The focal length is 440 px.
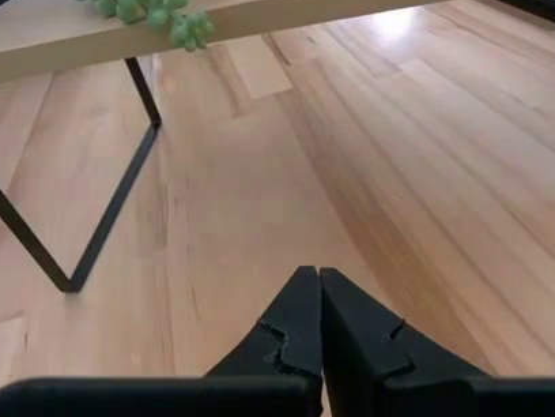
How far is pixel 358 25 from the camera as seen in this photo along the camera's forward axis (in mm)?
537

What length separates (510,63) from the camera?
395mm

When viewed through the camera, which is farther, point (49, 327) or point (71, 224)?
point (71, 224)

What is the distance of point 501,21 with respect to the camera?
1.549ft

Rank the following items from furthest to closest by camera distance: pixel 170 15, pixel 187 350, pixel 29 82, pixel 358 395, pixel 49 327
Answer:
1. pixel 29 82
2. pixel 49 327
3. pixel 187 350
4. pixel 170 15
5. pixel 358 395

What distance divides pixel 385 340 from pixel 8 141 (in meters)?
0.515

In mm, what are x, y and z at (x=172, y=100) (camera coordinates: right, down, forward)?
(-112, -115, 469)

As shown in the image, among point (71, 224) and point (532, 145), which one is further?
point (71, 224)

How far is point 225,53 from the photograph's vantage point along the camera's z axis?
1.798 ft

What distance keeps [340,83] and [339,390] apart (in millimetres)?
381

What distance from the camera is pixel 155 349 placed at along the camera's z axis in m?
0.233

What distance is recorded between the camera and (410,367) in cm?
6.1

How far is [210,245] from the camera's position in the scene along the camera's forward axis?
0.286m

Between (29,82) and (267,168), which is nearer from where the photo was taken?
(267,168)

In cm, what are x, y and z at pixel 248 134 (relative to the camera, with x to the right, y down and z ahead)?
(-2.6, -6.5, 38.7)

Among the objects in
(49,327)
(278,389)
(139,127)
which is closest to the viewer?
(278,389)

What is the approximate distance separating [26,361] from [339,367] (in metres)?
0.228

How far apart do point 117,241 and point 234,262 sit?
9.3 centimetres

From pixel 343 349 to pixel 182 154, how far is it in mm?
324

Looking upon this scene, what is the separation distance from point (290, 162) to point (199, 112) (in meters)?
0.143

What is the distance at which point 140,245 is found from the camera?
30.0 cm

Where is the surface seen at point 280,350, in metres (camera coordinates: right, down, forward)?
(0.000, 0.021, 0.065)

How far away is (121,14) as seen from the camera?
6.33 inches
